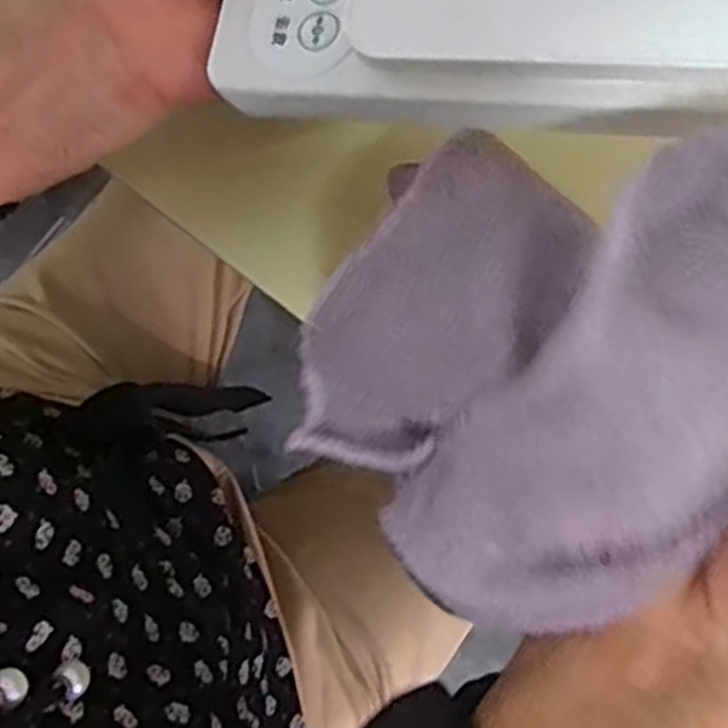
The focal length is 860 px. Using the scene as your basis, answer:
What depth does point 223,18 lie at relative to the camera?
0.809ft

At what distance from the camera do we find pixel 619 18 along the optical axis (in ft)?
0.643

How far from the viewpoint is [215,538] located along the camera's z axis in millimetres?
441

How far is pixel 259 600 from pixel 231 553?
37 millimetres

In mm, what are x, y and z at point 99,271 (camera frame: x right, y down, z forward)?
(-180, -65, 593)

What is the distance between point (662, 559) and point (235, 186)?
19.1cm

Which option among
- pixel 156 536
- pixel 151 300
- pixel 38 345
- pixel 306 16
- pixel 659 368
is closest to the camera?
pixel 659 368

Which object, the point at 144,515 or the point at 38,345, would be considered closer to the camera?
the point at 144,515

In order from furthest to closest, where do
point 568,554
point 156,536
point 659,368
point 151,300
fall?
point 151,300, point 156,536, point 568,554, point 659,368

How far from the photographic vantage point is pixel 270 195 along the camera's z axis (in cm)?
30.9

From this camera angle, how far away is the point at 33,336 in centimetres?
54.1

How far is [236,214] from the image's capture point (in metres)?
0.309

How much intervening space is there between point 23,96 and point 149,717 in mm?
201

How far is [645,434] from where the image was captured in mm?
176

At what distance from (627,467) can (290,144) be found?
179 mm

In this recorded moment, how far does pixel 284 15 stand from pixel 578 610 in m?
0.178

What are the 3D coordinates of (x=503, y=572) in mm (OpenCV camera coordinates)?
(34, 49, 213)

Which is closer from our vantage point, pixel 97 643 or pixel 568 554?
pixel 568 554

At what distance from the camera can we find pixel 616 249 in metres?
0.166

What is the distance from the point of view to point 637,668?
21.5cm

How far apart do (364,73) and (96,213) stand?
42.5cm

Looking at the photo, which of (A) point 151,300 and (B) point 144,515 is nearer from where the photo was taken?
(B) point 144,515

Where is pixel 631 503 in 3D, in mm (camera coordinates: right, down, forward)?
(57, 29, 188)
